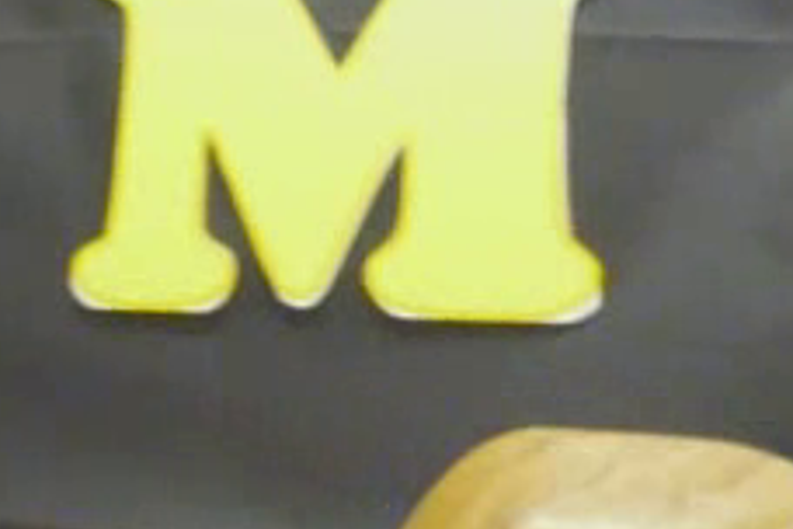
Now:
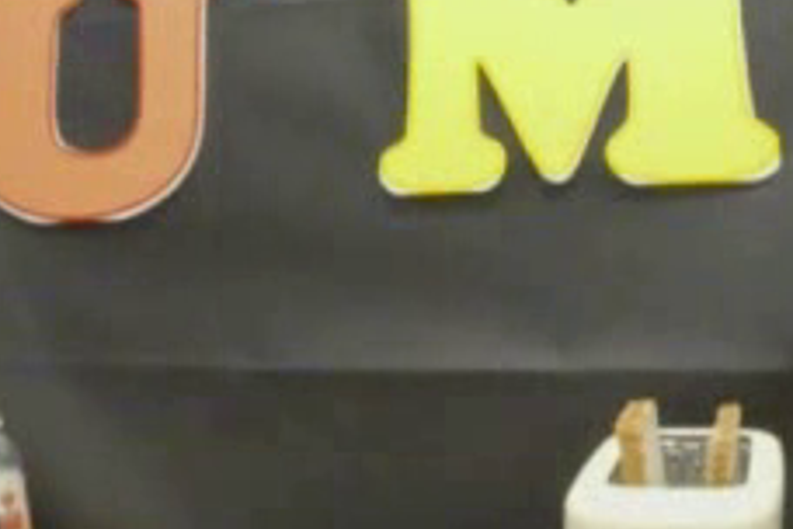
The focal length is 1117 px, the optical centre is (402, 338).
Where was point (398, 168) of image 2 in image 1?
[95, 272]
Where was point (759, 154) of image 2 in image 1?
[574, 287]
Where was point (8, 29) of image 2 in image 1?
out of view
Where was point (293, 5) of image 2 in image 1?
out of view
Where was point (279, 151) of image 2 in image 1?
out of view
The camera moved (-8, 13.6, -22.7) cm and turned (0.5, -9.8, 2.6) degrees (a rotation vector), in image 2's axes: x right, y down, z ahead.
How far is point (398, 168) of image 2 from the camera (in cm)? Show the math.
Same point in image 1: (95, 272)
Lens distortion: too large to triangulate
Depth ≈ 100.8 cm
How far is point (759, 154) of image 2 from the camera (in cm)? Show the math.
Same point in image 1: (574, 287)
Lens distortion: too large to triangulate
Depth ≈ 90.7 cm
